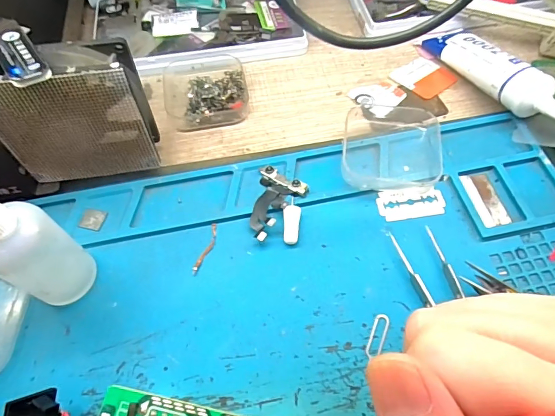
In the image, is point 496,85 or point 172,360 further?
point 496,85

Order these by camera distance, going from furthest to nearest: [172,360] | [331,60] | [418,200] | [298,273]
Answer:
[331,60], [418,200], [298,273], [172,360]

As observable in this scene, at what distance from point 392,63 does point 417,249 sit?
17.0 centimetres

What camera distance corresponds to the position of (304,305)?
22.3cm

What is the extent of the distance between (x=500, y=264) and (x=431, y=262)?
0.04 metres

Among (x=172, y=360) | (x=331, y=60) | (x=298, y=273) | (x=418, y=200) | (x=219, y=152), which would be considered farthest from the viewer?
(x=331, y=60)

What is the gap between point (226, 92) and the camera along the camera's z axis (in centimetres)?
29.4

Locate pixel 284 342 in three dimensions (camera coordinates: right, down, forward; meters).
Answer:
(0.004, 0.073, 0.213)

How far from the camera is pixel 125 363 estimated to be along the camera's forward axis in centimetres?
20.8

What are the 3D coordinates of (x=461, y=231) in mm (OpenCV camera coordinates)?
(114, 15, 244)

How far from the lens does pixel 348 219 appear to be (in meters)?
0.25

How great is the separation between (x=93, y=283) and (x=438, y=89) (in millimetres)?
283

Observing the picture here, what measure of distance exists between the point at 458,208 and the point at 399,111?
0.282 ft

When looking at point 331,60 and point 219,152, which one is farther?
point 331,60

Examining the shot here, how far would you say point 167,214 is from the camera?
0.25 meters

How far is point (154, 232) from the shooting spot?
0.25m

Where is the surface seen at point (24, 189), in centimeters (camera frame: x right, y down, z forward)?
(-15.9, -1.2, 24.8)

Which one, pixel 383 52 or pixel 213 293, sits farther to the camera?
pixel 383 52

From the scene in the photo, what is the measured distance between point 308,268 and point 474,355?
0.14 metres

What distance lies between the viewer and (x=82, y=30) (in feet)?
1.12

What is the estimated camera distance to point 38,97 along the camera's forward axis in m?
0.20

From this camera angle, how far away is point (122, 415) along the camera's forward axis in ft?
0.57

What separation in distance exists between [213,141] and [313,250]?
11.3 centimetres
